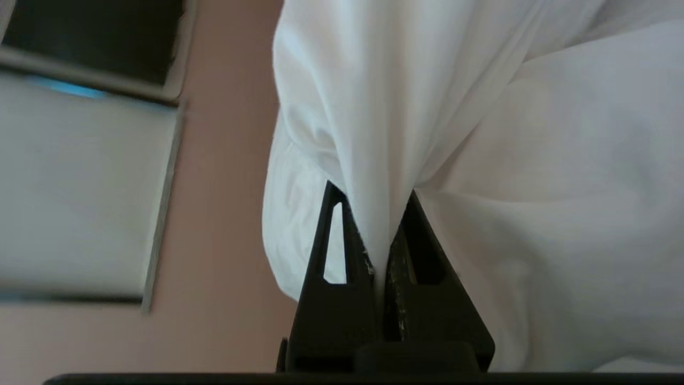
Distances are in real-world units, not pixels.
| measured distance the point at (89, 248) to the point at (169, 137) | 0.59 metres |
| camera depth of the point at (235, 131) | 1.77 metres |
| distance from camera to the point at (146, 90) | 1.63 metres |
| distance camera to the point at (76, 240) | 1.44 metres |
